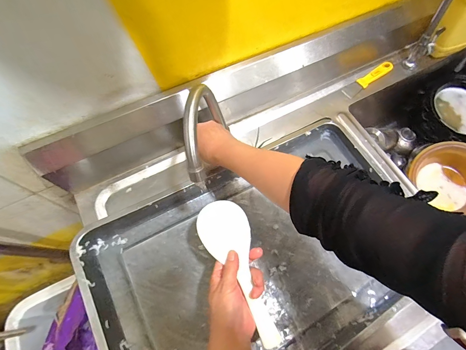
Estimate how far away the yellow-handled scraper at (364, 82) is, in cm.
68.7
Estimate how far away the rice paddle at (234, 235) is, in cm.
39.9
